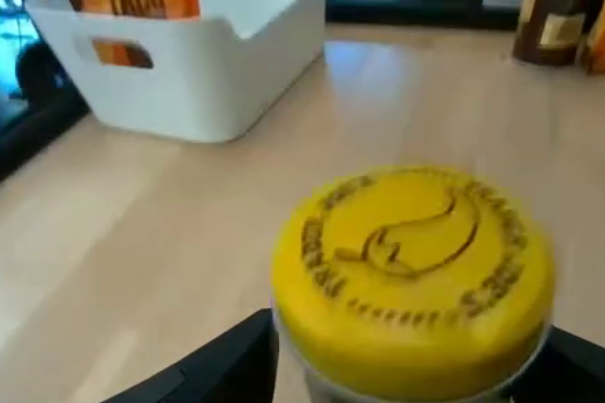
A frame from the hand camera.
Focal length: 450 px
how far left right up down to get on the yellow-lidded spice jar at (413, 297)
(in cm)
=> right by 0.1 centimeters / up by 2.7 centimeters
